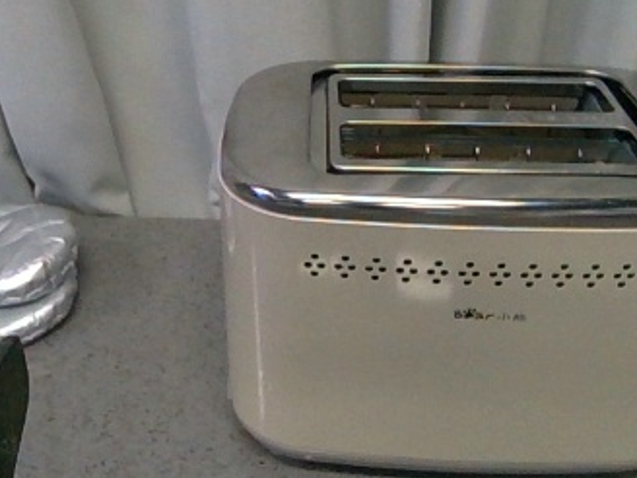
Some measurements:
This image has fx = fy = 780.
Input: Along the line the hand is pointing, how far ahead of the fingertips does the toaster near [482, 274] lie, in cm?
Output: Around 19.5 cm to go.
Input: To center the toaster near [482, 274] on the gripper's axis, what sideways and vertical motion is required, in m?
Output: It's 0.084 m to the right and 0.132 m down in the gripper's frame.
